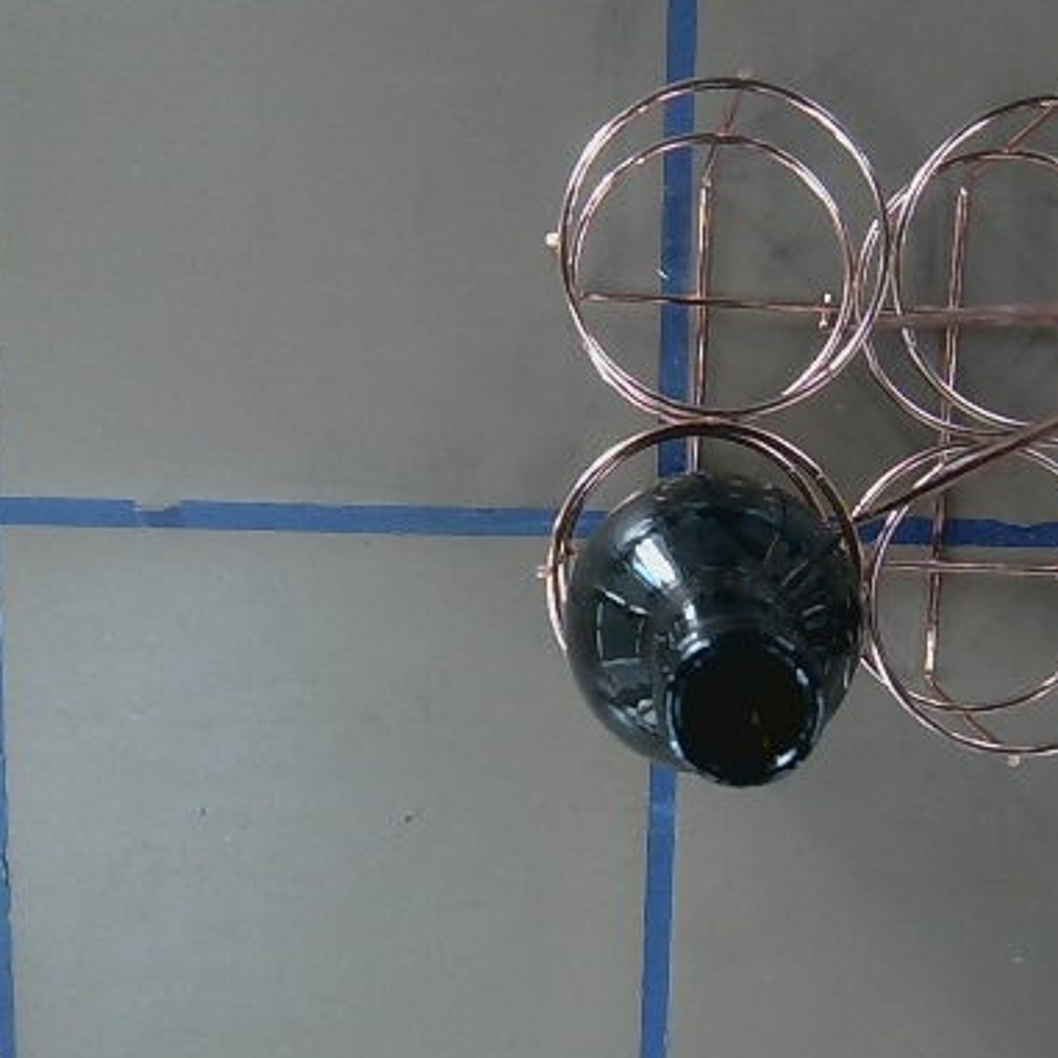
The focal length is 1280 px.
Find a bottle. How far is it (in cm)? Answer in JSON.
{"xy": [712, 628], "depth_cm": 21.0}
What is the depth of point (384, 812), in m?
0.470
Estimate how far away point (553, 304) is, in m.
0.445
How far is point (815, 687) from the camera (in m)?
0.204
